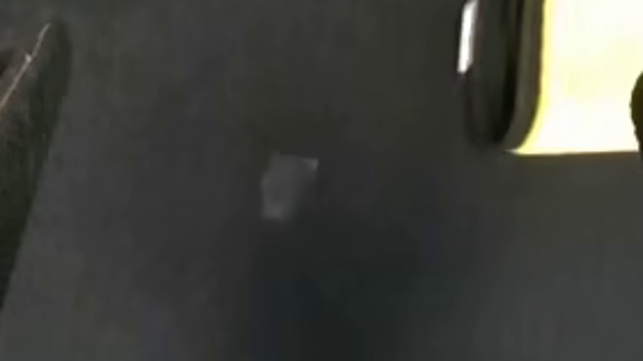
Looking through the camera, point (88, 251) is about 10 inches away.
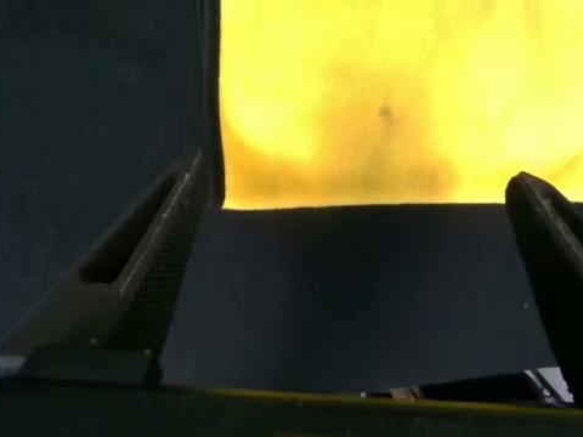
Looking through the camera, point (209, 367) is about 12 inches away.
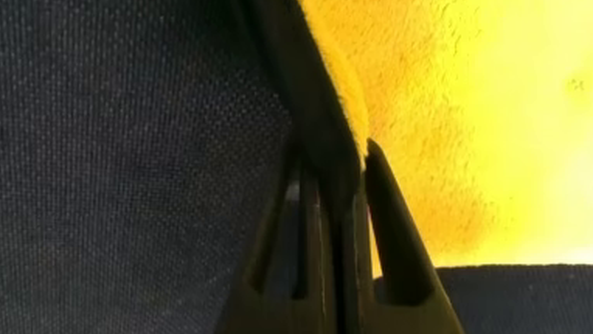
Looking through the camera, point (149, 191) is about 5 inches away.
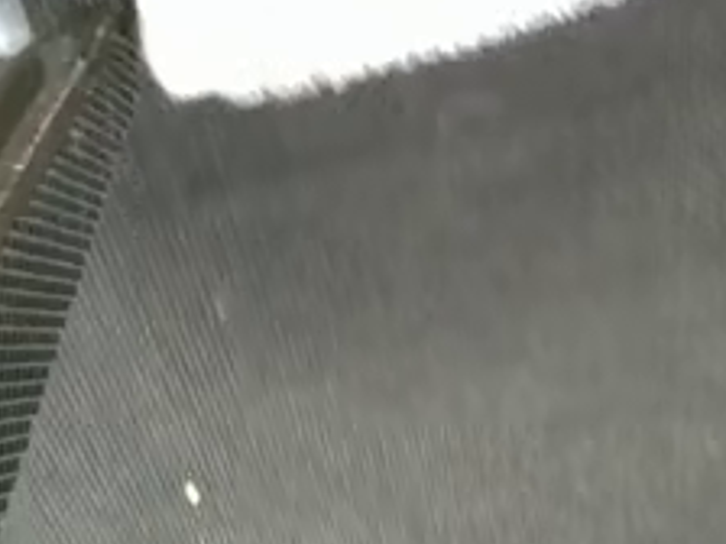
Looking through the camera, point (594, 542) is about 8 inches away.
